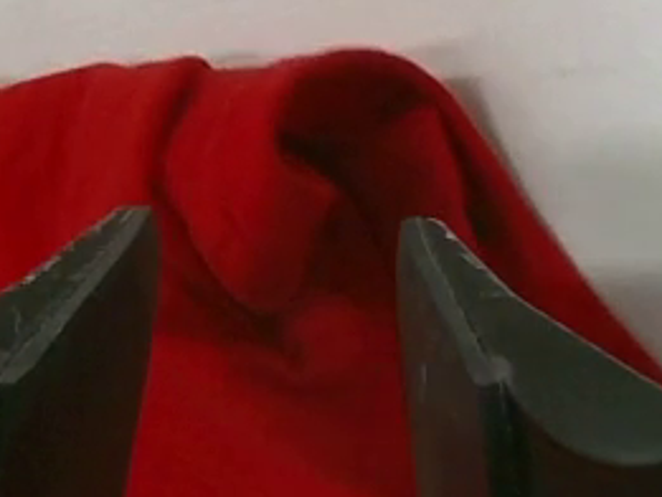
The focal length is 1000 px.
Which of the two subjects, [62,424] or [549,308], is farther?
[549,308]

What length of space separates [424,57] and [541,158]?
0.04 m

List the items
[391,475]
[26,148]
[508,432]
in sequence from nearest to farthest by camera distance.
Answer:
[508,432]
[391,475]
[26,148]

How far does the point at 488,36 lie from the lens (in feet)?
0.66

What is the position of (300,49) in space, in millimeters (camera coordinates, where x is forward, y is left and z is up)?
(237, 7, 48)

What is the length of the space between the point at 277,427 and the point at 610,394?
0.497 feet

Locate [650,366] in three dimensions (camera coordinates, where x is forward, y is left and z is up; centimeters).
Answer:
(18.7, -5.9, -2.1)

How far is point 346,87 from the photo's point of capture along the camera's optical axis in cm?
19.8

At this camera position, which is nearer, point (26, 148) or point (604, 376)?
point (604, 376)

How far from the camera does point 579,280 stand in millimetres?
194

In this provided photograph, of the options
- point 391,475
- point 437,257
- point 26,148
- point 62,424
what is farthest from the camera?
point 26,148

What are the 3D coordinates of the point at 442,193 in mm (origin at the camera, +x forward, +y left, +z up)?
(200, -22, 11)

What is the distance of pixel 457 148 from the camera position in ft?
0.66

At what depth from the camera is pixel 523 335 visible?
0.10 metres

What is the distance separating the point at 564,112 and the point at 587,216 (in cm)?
2.1

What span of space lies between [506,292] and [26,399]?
0.05 meters

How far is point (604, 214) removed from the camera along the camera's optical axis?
0.625 ft

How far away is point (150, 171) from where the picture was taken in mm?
231

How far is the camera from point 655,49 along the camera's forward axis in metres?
0.18

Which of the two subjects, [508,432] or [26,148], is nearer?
[508,432]

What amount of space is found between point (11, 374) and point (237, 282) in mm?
120

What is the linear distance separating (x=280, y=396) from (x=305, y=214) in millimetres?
49

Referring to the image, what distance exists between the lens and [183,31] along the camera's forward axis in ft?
0.87
